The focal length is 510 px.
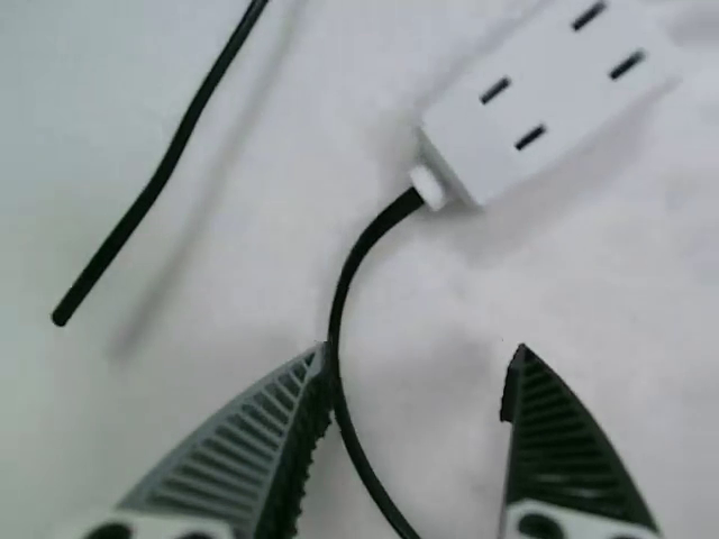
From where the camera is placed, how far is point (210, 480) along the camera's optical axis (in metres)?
0.09

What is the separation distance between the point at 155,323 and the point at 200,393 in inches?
1.05

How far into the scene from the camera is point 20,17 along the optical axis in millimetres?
160

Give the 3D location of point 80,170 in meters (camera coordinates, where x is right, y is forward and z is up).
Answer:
(-0.085, 0.164, 0.030)

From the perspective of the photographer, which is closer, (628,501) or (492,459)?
(628,501)

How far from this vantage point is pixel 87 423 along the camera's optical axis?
171 millimetres

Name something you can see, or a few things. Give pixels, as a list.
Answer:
- counter (630, 281)
- black cable (347, 281)
- slotted outlet block (538, 94)

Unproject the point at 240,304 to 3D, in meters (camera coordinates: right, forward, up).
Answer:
(-0.033, 0.159, -0.013)

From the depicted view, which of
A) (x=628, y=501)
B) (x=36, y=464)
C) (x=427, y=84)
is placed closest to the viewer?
(x=628, y=501)

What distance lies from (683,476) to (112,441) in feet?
0.56

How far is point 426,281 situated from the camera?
5.58 inches

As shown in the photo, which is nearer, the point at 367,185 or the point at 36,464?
the point at 367,185

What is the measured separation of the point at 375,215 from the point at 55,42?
0.11 meters

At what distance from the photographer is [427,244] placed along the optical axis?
5.54 inches

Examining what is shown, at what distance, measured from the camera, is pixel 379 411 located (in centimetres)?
14.8

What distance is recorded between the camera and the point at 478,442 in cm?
14.4

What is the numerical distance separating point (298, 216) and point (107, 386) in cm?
8.6

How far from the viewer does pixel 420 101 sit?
143mm
